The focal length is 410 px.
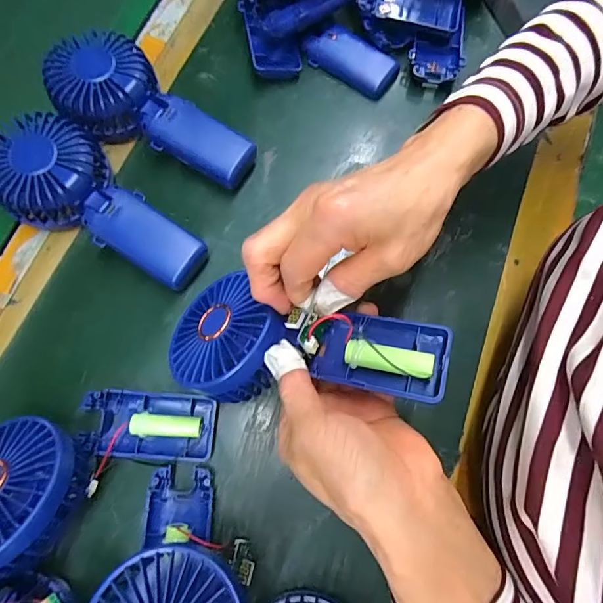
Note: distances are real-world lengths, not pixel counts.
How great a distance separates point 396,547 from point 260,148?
12.51 inches

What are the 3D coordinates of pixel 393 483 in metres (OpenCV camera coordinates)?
(0.041, 0.082, 0.185)

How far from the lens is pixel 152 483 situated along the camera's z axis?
280mm

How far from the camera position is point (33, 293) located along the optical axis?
0.322 m

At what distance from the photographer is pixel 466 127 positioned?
0.218m

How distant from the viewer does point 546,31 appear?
232 millimetres

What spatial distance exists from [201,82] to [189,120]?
0.226ft

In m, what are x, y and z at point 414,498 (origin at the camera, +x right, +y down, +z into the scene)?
(0.051, 0.089, 0.186)

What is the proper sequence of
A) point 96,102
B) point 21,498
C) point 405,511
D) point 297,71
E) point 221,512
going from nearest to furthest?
point 405,511
point 21,498
point 221,512
point 96,102
point 297,71

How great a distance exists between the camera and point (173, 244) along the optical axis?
1.022 ft

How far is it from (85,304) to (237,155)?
0.553ft

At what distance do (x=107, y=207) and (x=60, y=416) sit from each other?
0.157 m

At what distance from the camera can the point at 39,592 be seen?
0.254 metres

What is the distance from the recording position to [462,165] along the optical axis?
215mm

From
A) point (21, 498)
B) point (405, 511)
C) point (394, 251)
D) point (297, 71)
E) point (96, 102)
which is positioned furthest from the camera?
point (297, 71)

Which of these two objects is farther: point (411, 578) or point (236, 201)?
point (236, 201)

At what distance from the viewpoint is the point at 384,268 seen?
0.214 metres

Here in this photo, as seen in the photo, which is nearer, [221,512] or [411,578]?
[411,578]

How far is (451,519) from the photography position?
19.2cm

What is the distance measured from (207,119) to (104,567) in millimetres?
343

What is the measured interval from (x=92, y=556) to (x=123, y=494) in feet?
0.141

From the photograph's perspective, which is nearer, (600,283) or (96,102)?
(600,283)

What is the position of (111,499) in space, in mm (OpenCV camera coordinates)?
(-133, 139, 290)
